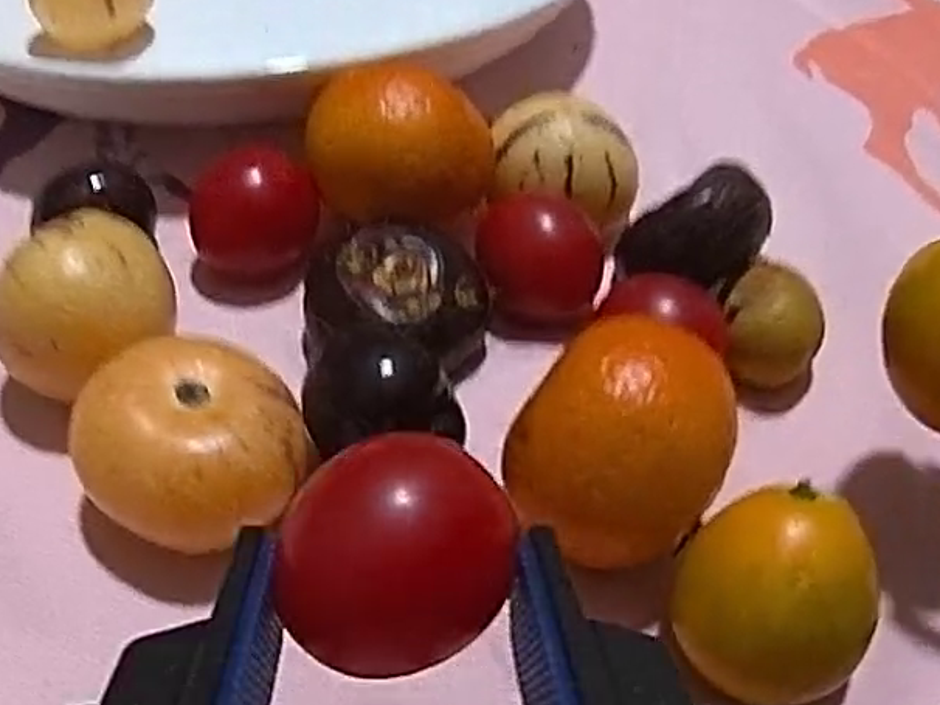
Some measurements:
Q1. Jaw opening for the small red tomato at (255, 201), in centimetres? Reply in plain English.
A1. The physical width of the small red tomato at (255, 201) comes out to 3.1 centimetres.

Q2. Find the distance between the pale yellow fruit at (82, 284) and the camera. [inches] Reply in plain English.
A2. The pale yellow fruit at (82, 284) is at a depth of 7.2 inches.

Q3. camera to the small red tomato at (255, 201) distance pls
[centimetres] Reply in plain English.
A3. From where the picture was taken, the small red tomato at (255, 201) is about 21.8 centimetres away.

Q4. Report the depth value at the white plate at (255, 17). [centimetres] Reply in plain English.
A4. Seen from the camera, the white plate at (255, 17) lies at a depth of 31.4 centimetres.

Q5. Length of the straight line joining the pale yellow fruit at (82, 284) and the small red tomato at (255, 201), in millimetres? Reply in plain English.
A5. A string stretched from the pale yellow fruit at (82, 284) to the small red tomato at (255, 201) would measure 51 millimetres.

